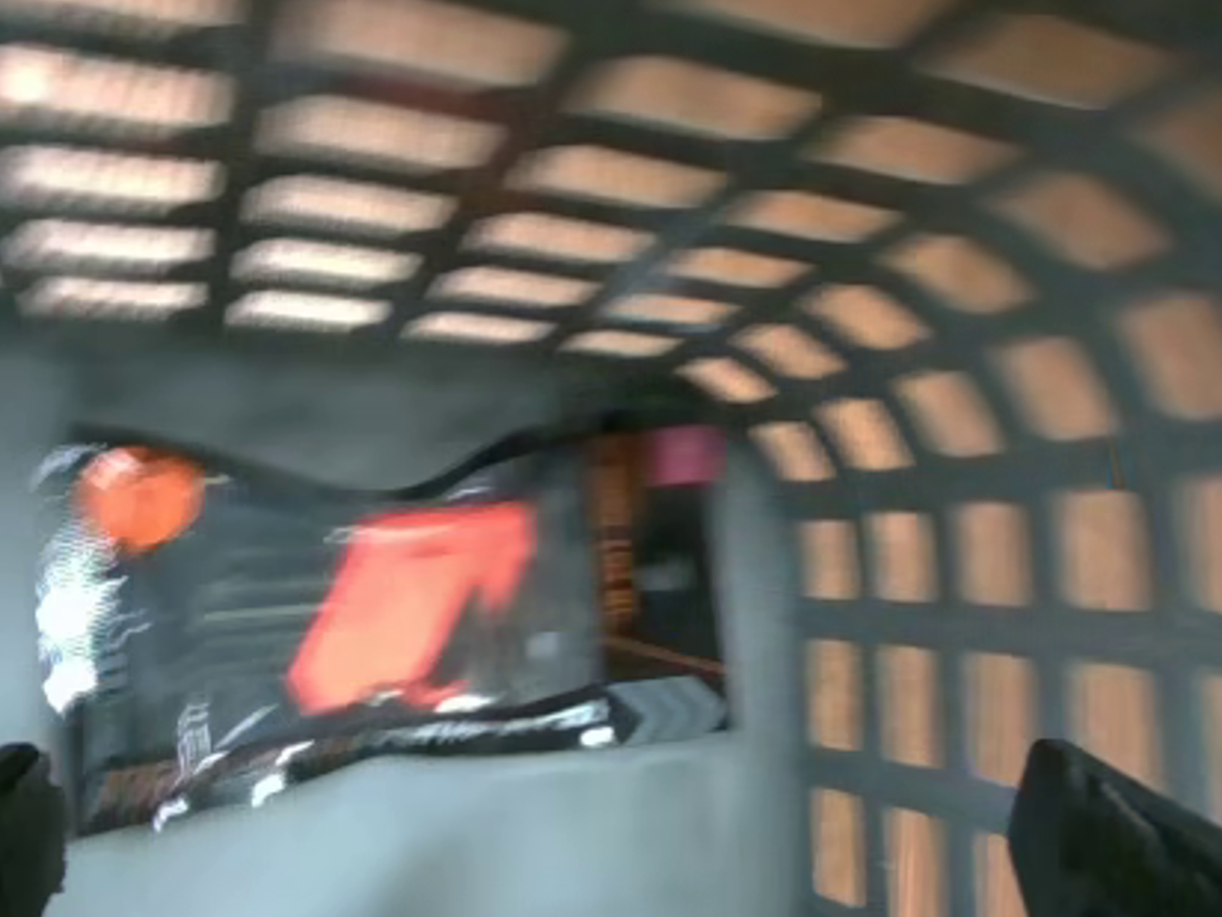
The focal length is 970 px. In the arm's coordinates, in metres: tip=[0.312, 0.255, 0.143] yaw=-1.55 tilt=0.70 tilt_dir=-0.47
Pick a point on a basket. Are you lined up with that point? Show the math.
Basket: pixel (1012, 455)
Spot straight below the gripper: (318, 689)
Offset right in the picture ≈ 0.140 m
Offset up in the picture ≈ 0.052 m
Picture right, in the arm's axes = (cos(yaw), sin(yaw)) = (cos(-1.55), sin(-1.55)) = (0.021, -1.000)
Picture up, in the arm's axes = (-sin(yaw), cos(yaw)) = (1.000, 0.021)
Move = offset right × picture right + offset up × picture up = 0.140 × (0.021, -1.000) + 0.052 × (1.000, 0.021) = (0.055, -0.139) m
New position = tip + move = (0.312, 0.255) + (0.055, -0.139) = (0.367, 0.116) m
Distance to move = √(0.055² + (-0.139)²) = 0.149 m
Lined up (within 0.02 m)? 0.149 ≥ 0.02, so no
